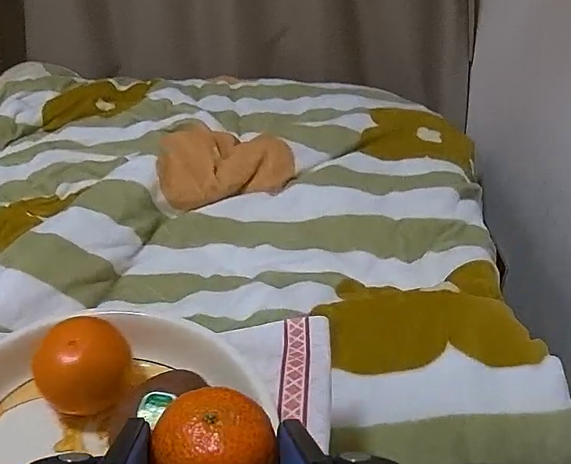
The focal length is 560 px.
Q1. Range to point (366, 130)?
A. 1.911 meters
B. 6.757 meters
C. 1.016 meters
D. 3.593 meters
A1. C

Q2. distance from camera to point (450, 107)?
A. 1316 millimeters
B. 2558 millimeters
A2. A

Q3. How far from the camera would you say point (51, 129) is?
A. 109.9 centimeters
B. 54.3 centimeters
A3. A

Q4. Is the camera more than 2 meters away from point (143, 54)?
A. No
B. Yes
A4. A

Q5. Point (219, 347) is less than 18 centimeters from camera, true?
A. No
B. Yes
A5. A

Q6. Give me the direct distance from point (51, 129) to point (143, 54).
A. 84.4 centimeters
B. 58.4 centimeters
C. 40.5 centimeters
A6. C

